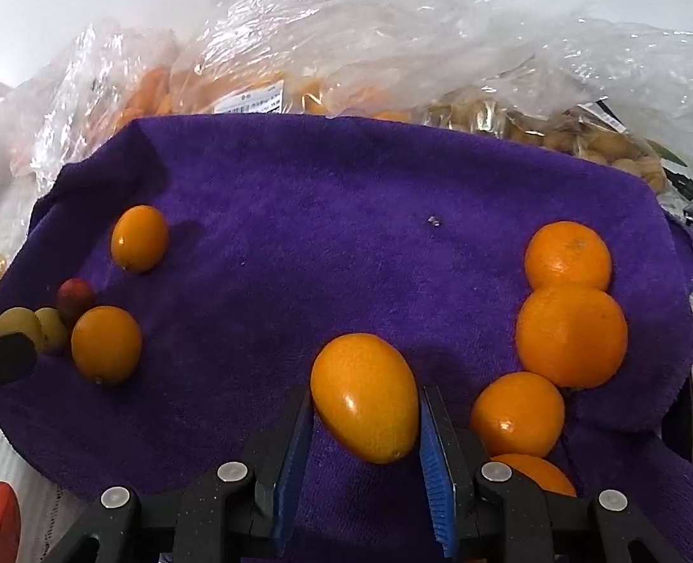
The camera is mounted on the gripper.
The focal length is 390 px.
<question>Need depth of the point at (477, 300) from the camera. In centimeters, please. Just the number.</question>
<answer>16.0</answer>
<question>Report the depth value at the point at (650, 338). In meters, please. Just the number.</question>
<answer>0.118</answer>
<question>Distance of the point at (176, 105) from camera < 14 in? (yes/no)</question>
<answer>Yes</answer>
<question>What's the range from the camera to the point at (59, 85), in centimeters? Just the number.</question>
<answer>24.0</answer>
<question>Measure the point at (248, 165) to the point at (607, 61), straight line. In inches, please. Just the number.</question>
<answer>8.1</answer>
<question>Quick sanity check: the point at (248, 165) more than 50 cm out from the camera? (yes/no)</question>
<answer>No</answer>
